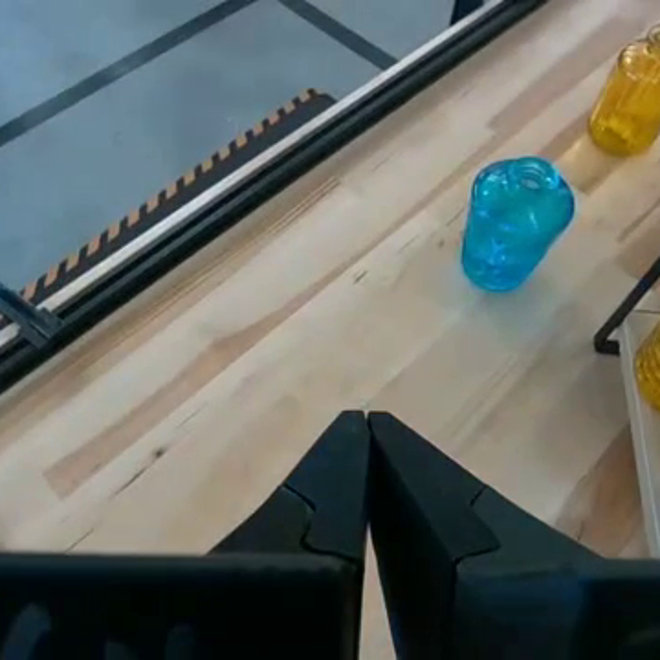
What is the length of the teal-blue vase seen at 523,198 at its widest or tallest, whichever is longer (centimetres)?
9.5 centimeters
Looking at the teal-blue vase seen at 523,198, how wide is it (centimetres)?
6.1 centimeters
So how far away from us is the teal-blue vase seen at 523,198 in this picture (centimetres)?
38.8 centimeters
